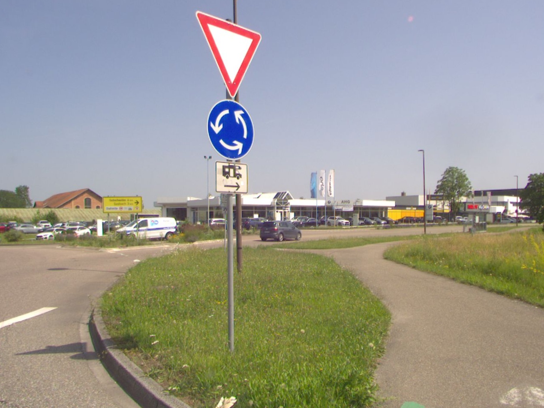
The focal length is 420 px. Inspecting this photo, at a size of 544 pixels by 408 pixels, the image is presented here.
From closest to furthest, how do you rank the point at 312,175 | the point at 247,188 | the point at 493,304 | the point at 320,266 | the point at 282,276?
the point at 247,188 < the point at 493,304 < the point at 282,276 < the point at 320,266 < the point at 312,175

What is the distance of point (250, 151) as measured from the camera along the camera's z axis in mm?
4507

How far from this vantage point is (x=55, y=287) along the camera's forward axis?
9416mm

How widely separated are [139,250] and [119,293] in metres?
15.7

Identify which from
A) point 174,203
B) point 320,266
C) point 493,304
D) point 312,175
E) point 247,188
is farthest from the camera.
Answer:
point 174,203

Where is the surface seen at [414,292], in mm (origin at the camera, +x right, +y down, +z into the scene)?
(3146, 1866, 9224)

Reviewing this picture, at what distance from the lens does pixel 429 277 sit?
11388 millimetres

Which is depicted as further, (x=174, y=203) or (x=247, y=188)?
(x=174, y=203)

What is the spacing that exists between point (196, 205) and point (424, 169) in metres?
44.9

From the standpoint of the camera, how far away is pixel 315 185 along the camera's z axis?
61.6 meters

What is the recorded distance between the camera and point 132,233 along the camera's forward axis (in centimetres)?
2829

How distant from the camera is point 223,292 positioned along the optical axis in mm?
7937

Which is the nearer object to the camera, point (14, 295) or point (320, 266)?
point (14, 295)

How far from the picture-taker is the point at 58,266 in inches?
545

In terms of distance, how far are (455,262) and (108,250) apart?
17.6m

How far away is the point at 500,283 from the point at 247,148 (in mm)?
7624

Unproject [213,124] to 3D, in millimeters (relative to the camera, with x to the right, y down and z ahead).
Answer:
(-579, -755, 4202)

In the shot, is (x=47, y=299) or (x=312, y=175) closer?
(x=47, y=299)

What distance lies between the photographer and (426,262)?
14366 mm

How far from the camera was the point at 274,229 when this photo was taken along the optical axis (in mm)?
31899

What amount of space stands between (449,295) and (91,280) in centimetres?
847

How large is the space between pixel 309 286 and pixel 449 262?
5.64 metres

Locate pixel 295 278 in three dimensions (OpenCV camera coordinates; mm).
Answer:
(565, 1748, 10178)
